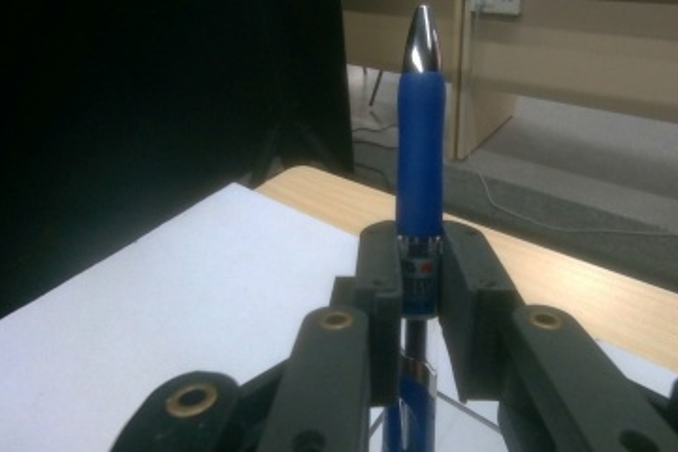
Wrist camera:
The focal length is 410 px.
Query: How long is the blue rubber grip at (422, 91) from one end to the other? (in millimeters) No need to be exact.
Result: Around 33 millimeters, longest side.
